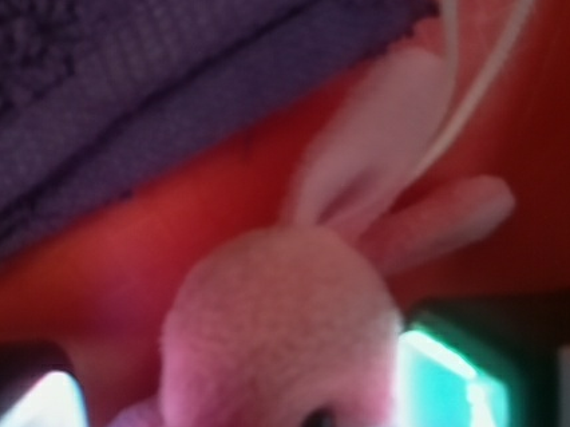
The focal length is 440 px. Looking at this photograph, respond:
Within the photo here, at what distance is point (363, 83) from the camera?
0.06 m

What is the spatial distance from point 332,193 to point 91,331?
0.144ft

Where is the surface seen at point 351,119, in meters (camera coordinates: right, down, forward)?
(0.009, -0.013, 0.061)

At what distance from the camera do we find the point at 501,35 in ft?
0.22

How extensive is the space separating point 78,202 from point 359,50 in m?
0.04

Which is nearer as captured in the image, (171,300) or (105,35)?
(105,35)

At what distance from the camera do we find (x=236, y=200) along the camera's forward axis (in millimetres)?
66

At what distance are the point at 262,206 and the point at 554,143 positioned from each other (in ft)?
0.15

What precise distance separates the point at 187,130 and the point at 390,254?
3.4 cm

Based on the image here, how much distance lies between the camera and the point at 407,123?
6.3cm

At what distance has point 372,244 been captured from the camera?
0.07 metres

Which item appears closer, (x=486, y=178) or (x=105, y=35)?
(x=105, y=35)

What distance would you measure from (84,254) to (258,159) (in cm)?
3.0

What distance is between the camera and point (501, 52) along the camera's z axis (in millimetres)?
68

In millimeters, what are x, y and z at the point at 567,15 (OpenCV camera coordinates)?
(43, -30, 68)

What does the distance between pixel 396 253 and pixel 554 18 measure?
0.142ft

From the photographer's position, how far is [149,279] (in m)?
0.07

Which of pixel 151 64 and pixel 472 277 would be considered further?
pixel 472 277

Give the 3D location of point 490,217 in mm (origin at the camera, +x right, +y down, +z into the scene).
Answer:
(31, 1, 69)

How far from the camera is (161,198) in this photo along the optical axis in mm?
64

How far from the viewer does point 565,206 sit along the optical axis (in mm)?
74
